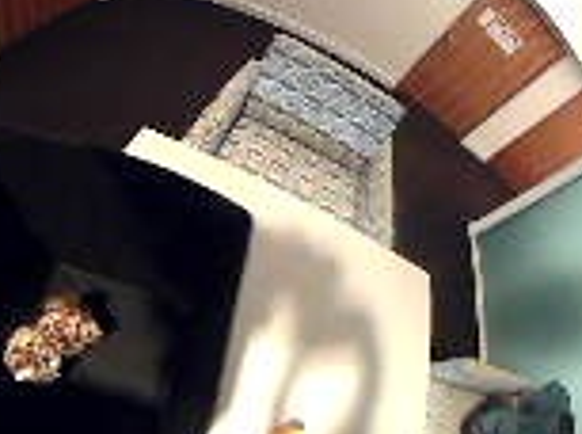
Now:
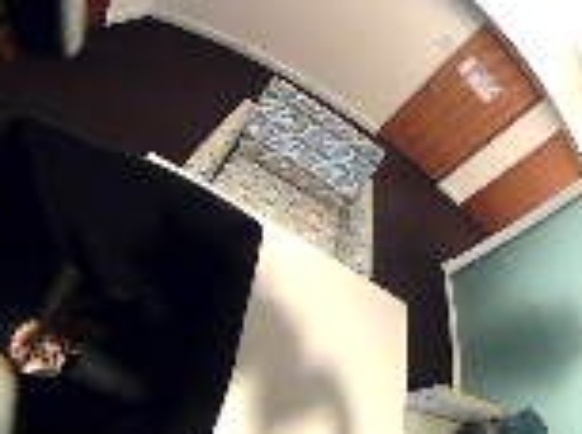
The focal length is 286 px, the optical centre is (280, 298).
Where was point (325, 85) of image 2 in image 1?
[336, 39]
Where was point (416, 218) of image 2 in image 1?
[439, 178]
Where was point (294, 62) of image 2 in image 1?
[302, 17]
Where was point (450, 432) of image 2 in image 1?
[475, 404]
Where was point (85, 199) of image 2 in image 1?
[55, 198]
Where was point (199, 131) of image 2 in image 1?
[201, 98]
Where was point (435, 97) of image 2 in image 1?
[454, 48]
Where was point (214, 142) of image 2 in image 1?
[219, 108]
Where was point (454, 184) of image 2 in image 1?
[478, 140]
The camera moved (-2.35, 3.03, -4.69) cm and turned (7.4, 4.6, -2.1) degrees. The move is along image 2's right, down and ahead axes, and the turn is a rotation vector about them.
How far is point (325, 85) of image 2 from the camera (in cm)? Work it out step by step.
Match in image 1: (336, 39)
Lens distortion: too large to triangulate
Depth ≈ 309.1 cm
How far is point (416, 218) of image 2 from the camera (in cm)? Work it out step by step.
Match in image 1: (439, 178)
Lens distortion: too large to triangulate
Depth ≈ 305.4 cm
